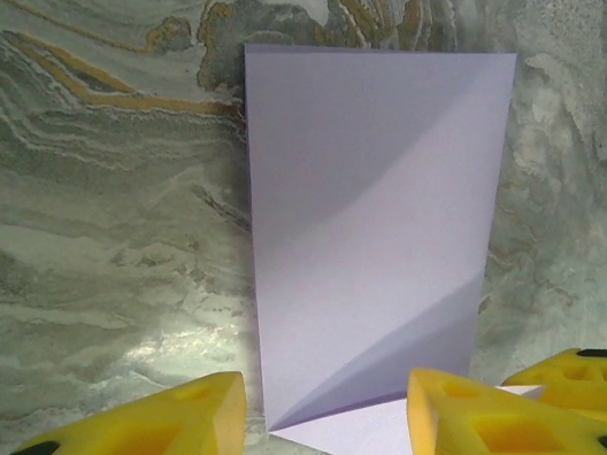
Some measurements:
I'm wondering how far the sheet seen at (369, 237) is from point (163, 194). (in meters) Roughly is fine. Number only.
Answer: 0.06
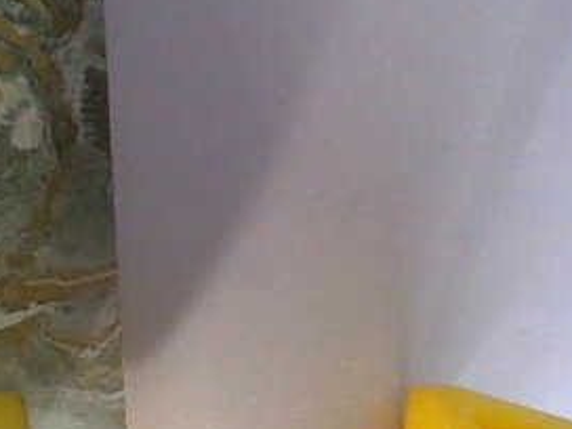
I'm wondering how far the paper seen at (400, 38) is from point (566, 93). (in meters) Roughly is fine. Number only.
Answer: 0.03
